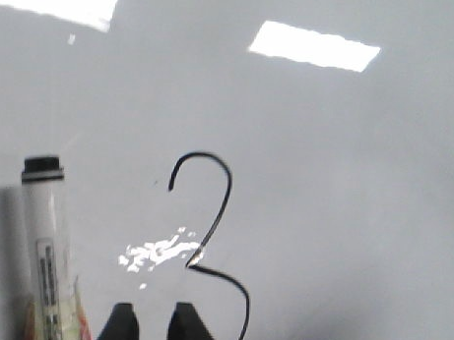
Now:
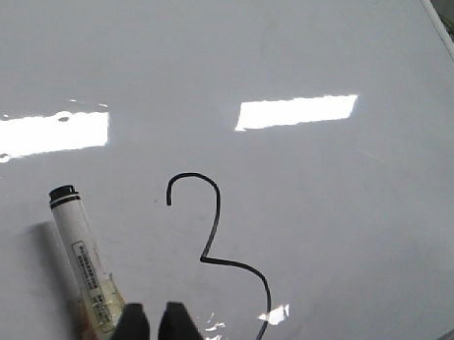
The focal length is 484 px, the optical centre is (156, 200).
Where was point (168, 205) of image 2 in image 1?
[169, 191]
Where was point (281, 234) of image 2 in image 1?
[280, 247]
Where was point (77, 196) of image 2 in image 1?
[60, 174]
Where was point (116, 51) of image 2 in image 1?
out of view
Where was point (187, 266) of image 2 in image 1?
[169, 272]
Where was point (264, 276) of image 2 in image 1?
[248, 295]
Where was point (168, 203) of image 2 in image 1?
[170, 188]
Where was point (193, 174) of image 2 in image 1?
[207, 155]
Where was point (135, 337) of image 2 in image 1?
on the gripper
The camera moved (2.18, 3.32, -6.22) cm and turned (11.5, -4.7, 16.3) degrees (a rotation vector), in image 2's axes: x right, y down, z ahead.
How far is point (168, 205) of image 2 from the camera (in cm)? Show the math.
Same point in image 1: (169, 191)
Lens distortion: small
Corrected for the turn = (169, 191) rotated by (-11.5, 4.7, -16.3) degrees = (220, 279)
Parallax in y = 279 − 205 = 74 px
Pixels from centre = 279 − 200 = 79 px
Depth = (focal length × move down − pixels from centre × move ahead) / parallax = (484 × 3.32 − 79 × (-6.22)) / 74 = (1606.88 − (-491.38)) / 74 = 2098.26 / 74 = 28.4 cm
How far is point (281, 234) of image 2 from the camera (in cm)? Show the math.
Same point in image 1: (280, 247)
Lens distortion: small
Corrected for the turn = (280, 247) rotated by (-11.5, 4.7, -16.3) degrees = (351, 304)
Parallax in x = 351 − 281 = 70 px
Pixels from centre = 351 − 156 = 195 px
Depth = (focal length × move right − pixels from centre × move ahead) / parallax = (484 × 2.18 − 195 × (-6.22)) / 70 = (1055.12 − (-1212.9)) / 70 = 2268.02 / 70 = 32.4 cm
